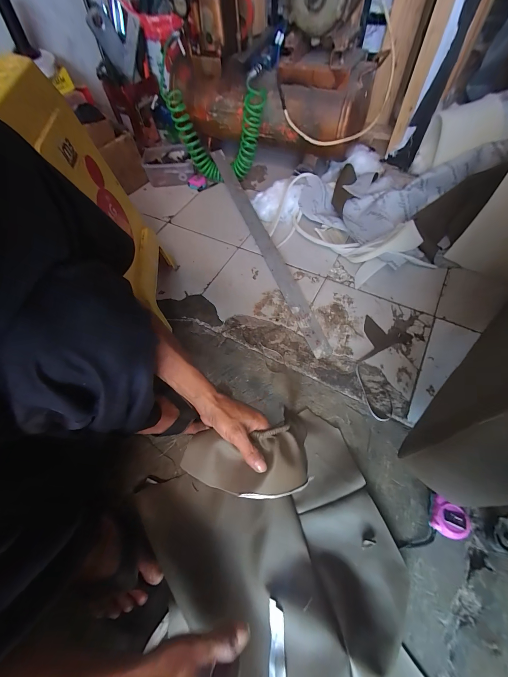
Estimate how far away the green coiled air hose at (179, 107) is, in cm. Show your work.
Opposite edges: (174, 34), (242, 179)
Actual size ≈ 53.1 cm
Size in pixels = √((242 − 174)² + (179 − 34)²) = 160 px
Focal length ≈ 260 px
Depth = focal length × actual size / size in pixels = 260 × 53.1 / 160 = 86.3 cm
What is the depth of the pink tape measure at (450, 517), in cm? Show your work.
Opposite edges: (430, 509), (471, 531)
Actual size ≈ 8.4 cm
Size in pixels = √((471 − 430)² + (531 − 509)²) = 47 px
Depth = focal length × actual size / size in pixels = 260 × 8.4 / 47 = 46.5 cm
